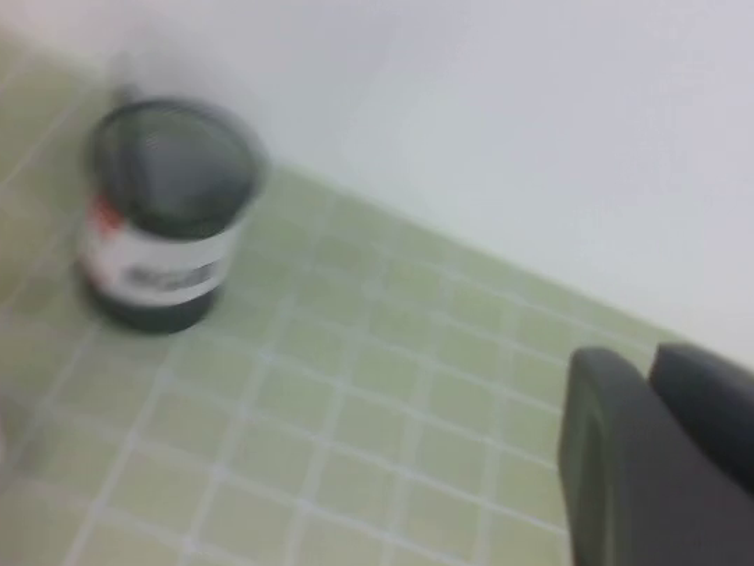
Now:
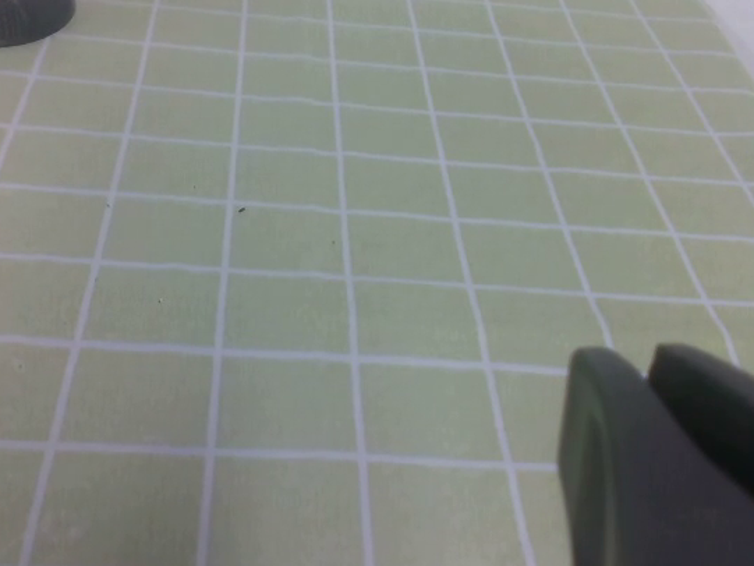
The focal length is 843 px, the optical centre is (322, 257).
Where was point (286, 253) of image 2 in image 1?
out of view
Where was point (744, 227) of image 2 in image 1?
out of view
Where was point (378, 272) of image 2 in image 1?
out of view
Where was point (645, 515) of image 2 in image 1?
on the gripper
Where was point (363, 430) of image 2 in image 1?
out of view
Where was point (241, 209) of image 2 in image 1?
out of view
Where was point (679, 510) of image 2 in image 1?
on the gripper
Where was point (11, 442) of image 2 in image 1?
out of view
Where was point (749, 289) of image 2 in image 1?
out of view
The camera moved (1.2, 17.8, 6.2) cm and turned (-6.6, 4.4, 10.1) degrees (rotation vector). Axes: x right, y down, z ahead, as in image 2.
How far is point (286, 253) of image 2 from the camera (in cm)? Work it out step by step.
In image 1: out of view, so can't triangulate
Depth by eye ~ 34.3 cm
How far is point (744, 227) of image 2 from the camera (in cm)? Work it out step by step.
In image 1: out of view, so can't triangulate
Depth by eye ~ 39.7 cm
